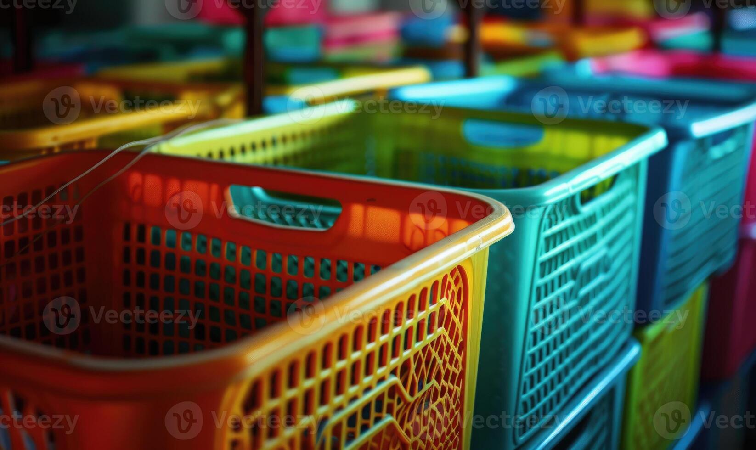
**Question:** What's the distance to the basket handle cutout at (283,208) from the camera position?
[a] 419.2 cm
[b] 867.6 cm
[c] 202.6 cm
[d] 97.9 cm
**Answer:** [d] 97.9 cm

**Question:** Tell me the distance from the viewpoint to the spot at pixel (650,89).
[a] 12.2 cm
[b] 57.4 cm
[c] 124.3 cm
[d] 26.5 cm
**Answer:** [c] 124.3 cm

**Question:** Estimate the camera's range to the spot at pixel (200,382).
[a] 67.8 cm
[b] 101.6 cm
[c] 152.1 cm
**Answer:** [a] 67.8 cm

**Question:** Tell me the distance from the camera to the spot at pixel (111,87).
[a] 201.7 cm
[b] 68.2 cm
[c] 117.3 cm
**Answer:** [c] 117.3 cm

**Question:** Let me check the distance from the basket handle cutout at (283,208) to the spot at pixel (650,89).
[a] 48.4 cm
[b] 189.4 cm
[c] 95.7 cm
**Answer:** [a] 48.4 cm

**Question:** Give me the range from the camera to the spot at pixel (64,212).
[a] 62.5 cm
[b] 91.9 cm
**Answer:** [b] 91.9 cm

